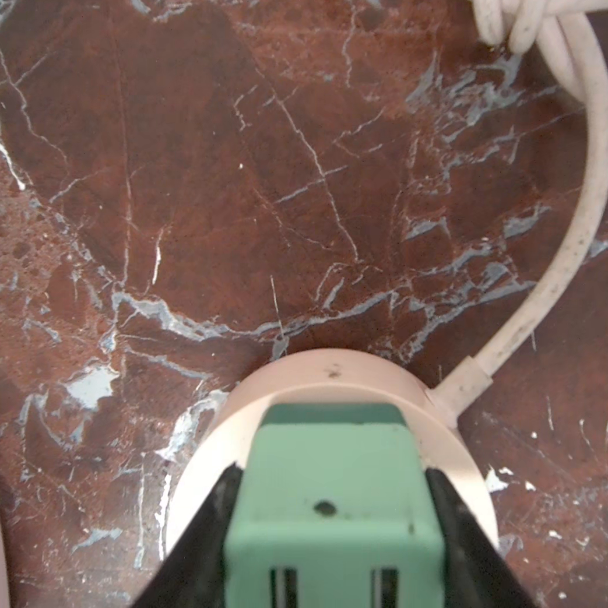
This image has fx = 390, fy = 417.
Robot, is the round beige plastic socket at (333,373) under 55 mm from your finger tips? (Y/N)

Y.

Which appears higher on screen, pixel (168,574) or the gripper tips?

The gripper tips.

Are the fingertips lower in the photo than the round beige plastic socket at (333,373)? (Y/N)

Y.

